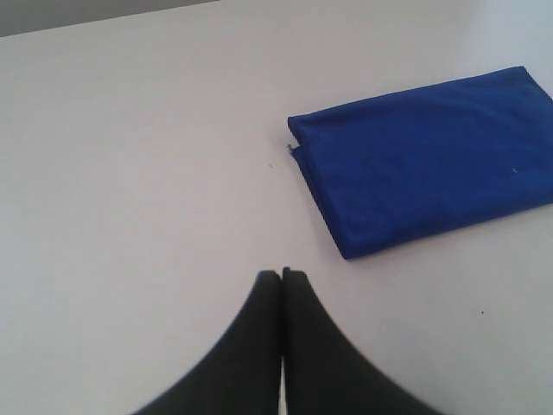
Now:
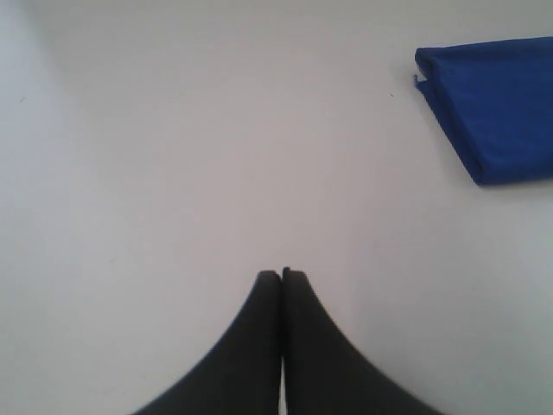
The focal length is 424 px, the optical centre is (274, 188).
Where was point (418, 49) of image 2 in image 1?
[289, 118]
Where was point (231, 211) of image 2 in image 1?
[135, 326]
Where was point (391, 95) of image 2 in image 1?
[270, 165]
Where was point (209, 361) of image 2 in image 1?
on the gripper
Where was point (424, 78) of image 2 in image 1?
[297, 143]
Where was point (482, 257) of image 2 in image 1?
[350, 334]
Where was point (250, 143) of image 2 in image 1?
[145, 242]
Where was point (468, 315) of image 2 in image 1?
hidden
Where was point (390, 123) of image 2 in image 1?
[271, 199]
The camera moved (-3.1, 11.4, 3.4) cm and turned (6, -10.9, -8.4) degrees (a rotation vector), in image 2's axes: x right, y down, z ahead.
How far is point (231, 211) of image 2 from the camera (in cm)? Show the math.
Same point in image 1: (135, 326)
Lens distortion: small
Corrected for the turn = (135, 326) rotated by (-6, 10.9, 8.4) degrees = (195, 353)
Parallax in y = 353 - 211 = 142 px
Pixels from centre = 353 - 188 = 165 px
Depth = (focal length * move down - pixels from centre * move ahead) / parallax = (424 * 11.4 - 165 * 3.4) / 142 = (4833.6 - 561) / 142 = 4272.6 / 142 = 30.1 cm
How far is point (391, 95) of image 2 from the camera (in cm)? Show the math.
Same point in image 1: (270, 165)
Lens distortion: small
Corrected for the turn = (270, 165) rotated by (-6, 10.9, 8.4) degrees = (351, 215)
Parallax in y = 215 - 95 = 120 px
Pixels from centre = 215 - 188 = 27 px
Depth = (focal length * move down - pixels from centre * move ahead) / parallax = (424 * 11.4 - 27 * 3.4) / 120 = (4833.6 - 91.8) / 120 = 4741.8 / 120 = 39.5 cm
